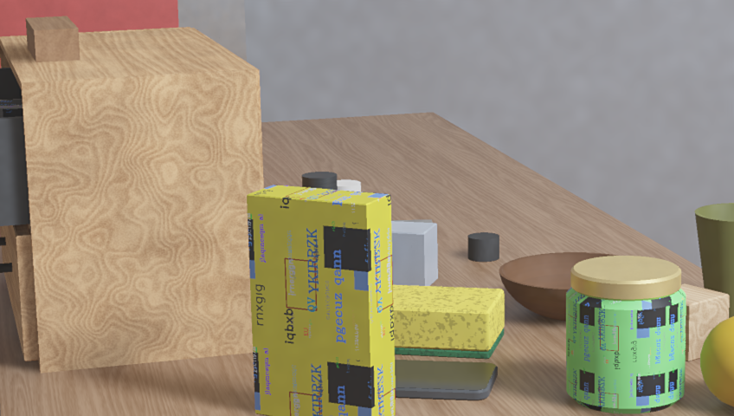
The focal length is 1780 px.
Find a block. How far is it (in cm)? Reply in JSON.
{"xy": [52, 39], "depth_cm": 150.3}
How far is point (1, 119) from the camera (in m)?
1.386
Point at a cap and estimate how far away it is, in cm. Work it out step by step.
Position in the image: (483, 247)
Edge pixels: (467, 247), (498, 247)
Apparent size = 498 - 467 = 31 px
Physical size ≈ 3.1 cm
Distance = focal length × physical size / apparent size = 1780 × 3.1 / 31 = 178.0 cm
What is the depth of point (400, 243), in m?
1.639
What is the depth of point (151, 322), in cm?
143.6
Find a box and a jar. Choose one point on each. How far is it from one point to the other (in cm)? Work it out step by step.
Box: pixel (321, 302), depth ≈ 126.2 cm
Jar: pixel (626, 334), depth ≈ 126.9 cm
Difference in the image plane ≈ 21.9 cm
Depth difference = 126.9 - 126.2 = 0.7 cm
Total distance = √(difference in the image plane² + depth difference²) = √(21.9² + 0.7²) = 21.9 cm
